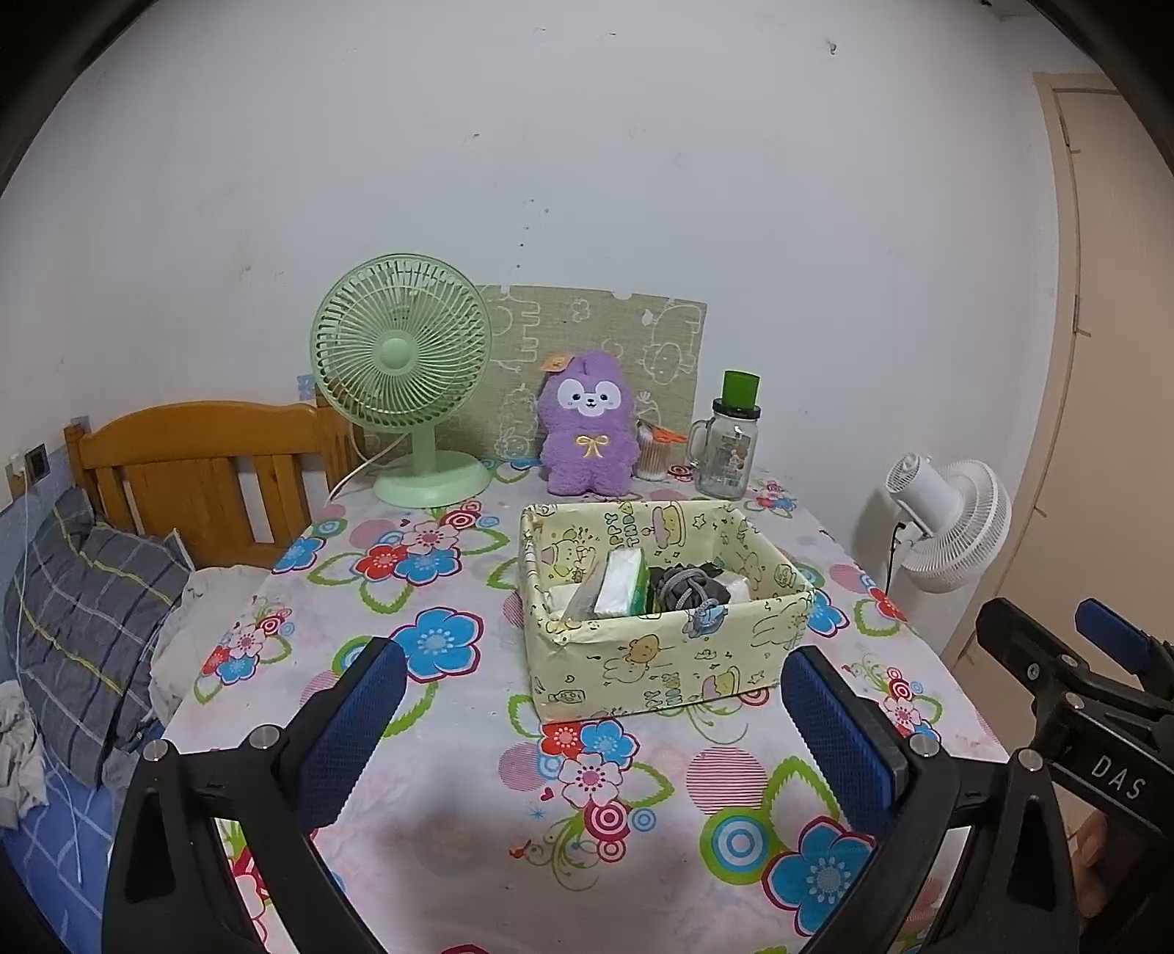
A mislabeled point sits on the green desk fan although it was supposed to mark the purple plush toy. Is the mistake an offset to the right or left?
left
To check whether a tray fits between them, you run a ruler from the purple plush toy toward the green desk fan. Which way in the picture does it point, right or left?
left
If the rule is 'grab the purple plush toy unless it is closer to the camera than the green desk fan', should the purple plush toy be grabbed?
yes
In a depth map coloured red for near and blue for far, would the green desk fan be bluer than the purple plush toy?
no
